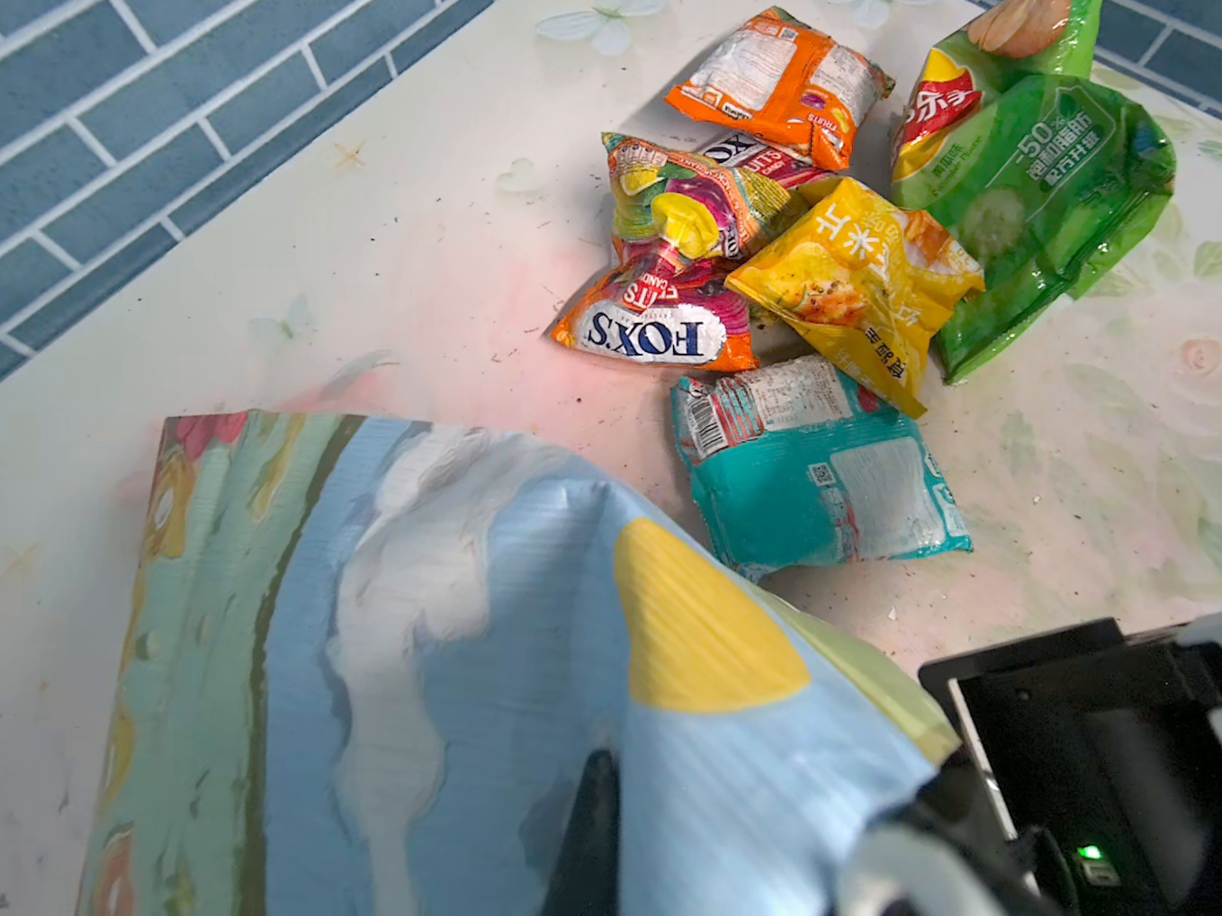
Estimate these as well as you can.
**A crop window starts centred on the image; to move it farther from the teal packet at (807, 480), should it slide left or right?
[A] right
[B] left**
[B] left

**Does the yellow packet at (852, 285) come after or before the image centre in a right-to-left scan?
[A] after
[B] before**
[B] before

